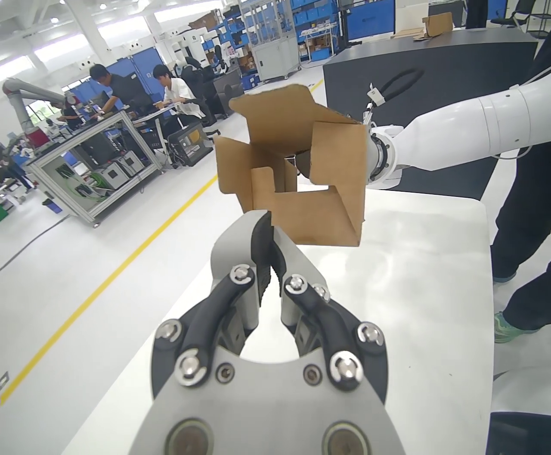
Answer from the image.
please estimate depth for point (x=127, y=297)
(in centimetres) 150.3 centimetres from the camera.
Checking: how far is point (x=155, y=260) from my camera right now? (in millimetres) That's 1686 millimetres.
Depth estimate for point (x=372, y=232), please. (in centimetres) 47.9 centimetres, roughly.
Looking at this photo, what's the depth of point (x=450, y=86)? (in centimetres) Roughly 69.9 centimetres from the viewpoint.
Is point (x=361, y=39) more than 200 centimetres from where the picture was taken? yes
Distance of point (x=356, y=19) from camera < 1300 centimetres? yes
